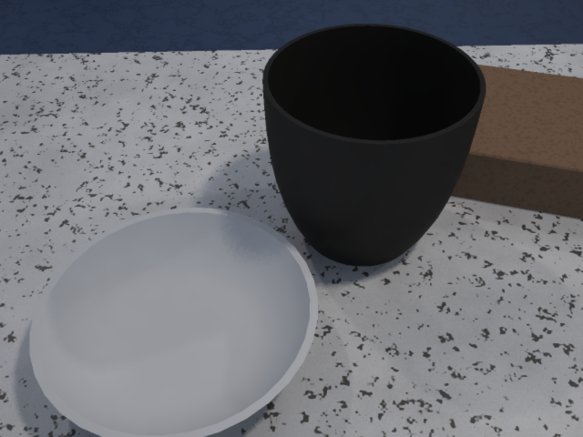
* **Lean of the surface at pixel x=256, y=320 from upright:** 71°
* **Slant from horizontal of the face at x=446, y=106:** 86°
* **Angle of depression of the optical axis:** 45°
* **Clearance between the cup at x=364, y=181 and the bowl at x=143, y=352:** 1.0 centimetres
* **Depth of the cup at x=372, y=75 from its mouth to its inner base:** 7.8 centimetres
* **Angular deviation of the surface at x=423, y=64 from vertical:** 1°
